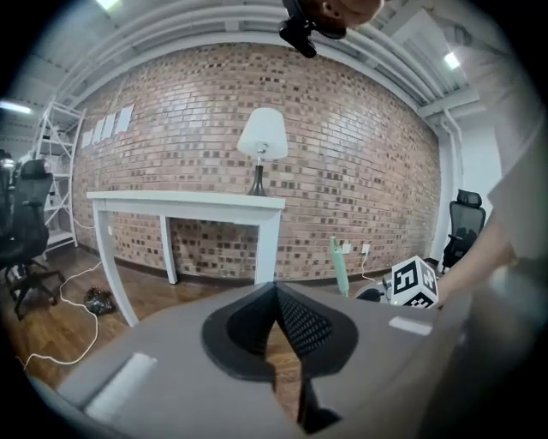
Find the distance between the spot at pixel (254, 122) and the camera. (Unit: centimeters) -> 43.0
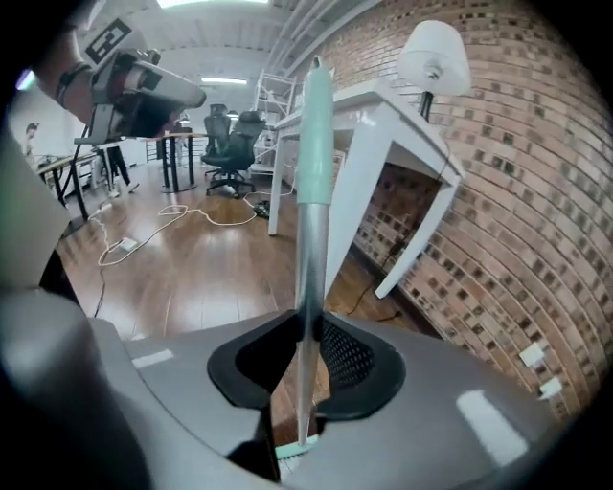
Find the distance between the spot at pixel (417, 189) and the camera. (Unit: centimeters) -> 61.7
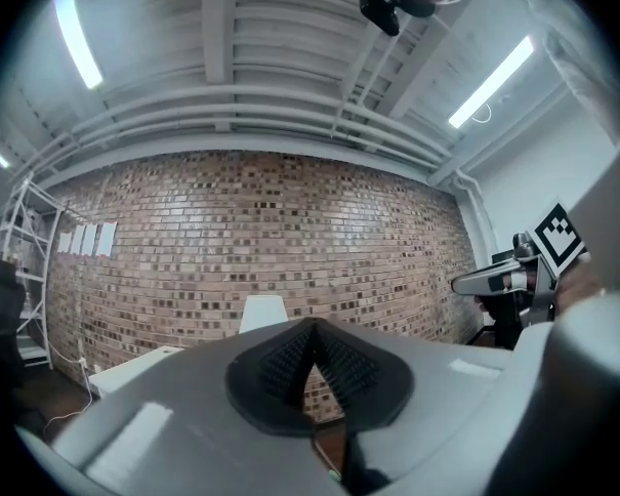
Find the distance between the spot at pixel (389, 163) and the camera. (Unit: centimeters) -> 174.2
